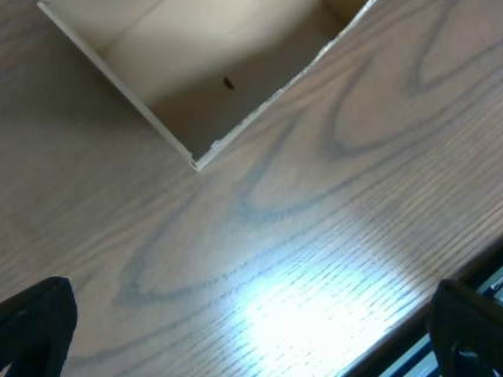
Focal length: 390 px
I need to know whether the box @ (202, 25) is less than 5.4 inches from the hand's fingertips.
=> no
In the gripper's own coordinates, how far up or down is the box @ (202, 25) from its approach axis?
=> 1.3 inches up
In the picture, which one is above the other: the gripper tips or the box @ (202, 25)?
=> the box @ (202, 25)
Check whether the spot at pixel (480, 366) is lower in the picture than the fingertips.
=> yes
